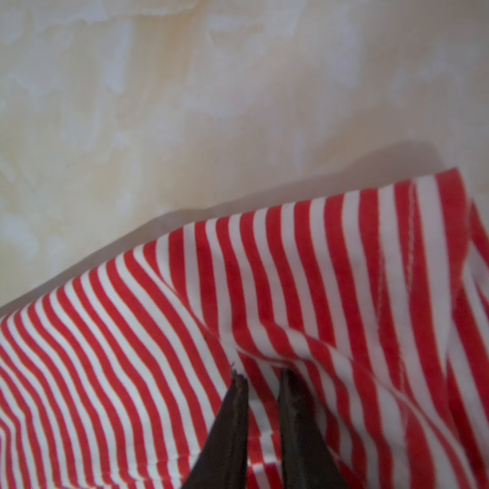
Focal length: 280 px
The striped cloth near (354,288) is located 4.6 centimetres from the end effector's fingertips.
